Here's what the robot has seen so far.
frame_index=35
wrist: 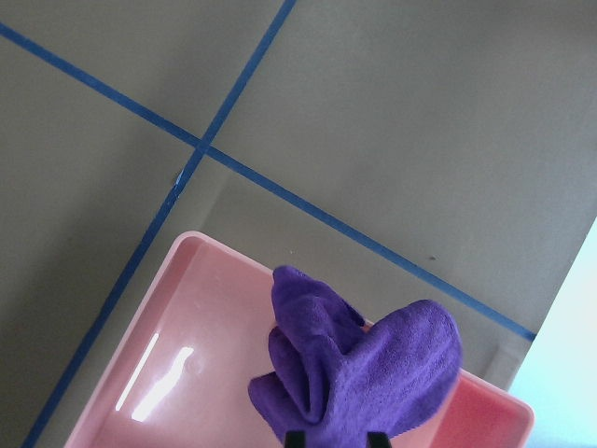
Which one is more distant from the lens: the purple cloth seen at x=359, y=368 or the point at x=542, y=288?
the point at x=542, y=288
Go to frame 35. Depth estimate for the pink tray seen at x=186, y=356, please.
410 millimeters
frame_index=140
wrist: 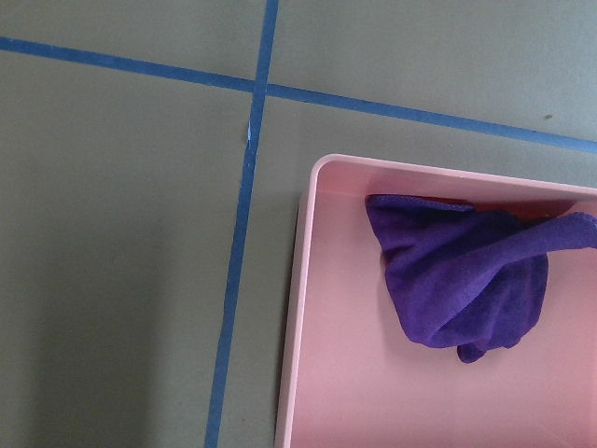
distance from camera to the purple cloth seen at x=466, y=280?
320 millimeters
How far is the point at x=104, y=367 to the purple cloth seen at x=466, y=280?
280 millimeters
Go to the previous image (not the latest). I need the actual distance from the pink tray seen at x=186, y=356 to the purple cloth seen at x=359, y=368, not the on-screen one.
233 millimeters
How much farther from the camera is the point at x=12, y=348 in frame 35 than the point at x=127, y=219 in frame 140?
64 millimeters
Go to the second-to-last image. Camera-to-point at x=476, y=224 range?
453 millimeters
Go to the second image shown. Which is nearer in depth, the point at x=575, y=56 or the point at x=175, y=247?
the point at x=175, y=247
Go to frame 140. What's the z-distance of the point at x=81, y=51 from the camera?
329 millimeters
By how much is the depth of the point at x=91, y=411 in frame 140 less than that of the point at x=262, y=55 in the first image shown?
103 millimeters
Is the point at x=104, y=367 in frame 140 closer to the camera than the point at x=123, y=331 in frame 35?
yep
